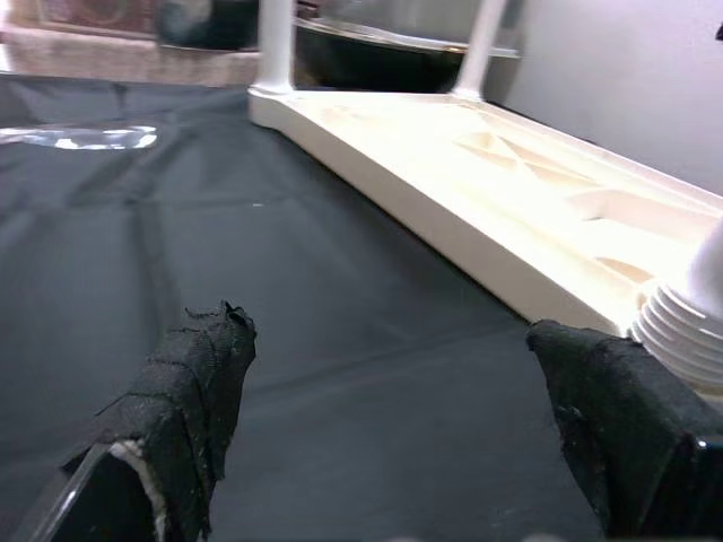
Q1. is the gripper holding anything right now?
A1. No, the gap between the fingers is empty.

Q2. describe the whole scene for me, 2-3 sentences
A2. Two gripper fingers wrapped in rough black material are open above a wrinkled black covering. On the right is a white plastic rack-like piece with upright posts and a ribbed white part near the camera. Behind it are dark rounded shapes and a pale wall, and a shiny clear object lies at the left.

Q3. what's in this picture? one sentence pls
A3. A wrist-camera view of two dark, tape-wrapped gripper fingers over a black covered surface, with a white plastic frame with posts on the right.

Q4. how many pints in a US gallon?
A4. There are 8 US pints in a US gallon.

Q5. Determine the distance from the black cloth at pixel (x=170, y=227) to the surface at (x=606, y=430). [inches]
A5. The direct distance between the black cloth at pixel (x=170, y=227) and the surface at (x=606, y=430) works out to 12.7 inches.

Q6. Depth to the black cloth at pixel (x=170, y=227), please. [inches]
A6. The black cloth at pixel (x=170, y=227) has a depth from the camera of 13.2 inches.

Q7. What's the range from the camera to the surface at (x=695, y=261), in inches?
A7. The z-distance from the camera to the surface at (x=695, y=261) is 8.9 inches.

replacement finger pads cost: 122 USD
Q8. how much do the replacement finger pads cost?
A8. 122 USD

